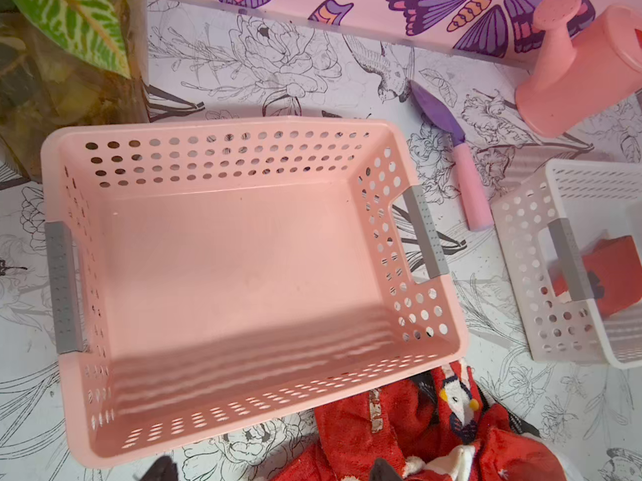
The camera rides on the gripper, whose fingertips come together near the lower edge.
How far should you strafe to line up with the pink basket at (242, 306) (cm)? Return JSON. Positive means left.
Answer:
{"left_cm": 3.0}
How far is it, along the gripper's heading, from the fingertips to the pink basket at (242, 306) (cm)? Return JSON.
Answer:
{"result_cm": 21.0}
